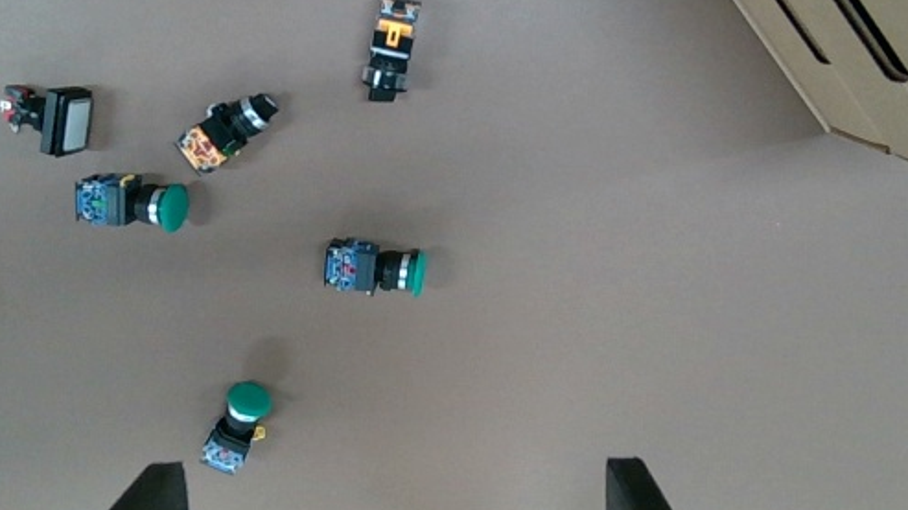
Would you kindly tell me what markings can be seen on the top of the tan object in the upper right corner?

Dark, elongated slots

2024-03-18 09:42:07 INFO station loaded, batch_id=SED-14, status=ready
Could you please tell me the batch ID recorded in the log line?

SED-14

How much lateral travel brings the tool tip in line with the green-capped buttons at column 354, row 266? Answer in metres.

left by 0.056 m

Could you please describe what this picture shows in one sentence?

Several small push-button switch parts, some with green caps, lie scattered on a plain grey-beige surface, with a slotted light-coloured box in a corner and two dark gripper fingers at the bottom edge.

Please estimate how far the green-capped buttons at column 354, row 266 lies ahead of the gripper tips along its pointing axis. Answer in metres.

0.396 m

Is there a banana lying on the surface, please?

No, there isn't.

